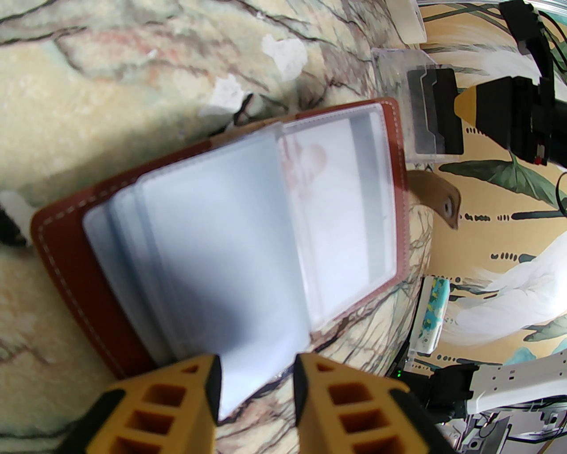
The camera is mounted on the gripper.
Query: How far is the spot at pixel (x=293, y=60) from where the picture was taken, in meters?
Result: 0.127 meters
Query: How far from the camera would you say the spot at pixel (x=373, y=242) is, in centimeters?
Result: 13.5 centimeters
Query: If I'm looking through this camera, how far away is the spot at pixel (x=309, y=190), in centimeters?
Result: 10.8 centimeters
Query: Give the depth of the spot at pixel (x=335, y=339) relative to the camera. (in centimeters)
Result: 18.4 centimeters
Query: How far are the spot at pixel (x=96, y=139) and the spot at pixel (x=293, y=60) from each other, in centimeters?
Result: 10.1 centimeters
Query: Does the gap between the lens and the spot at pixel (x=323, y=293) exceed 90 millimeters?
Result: yes
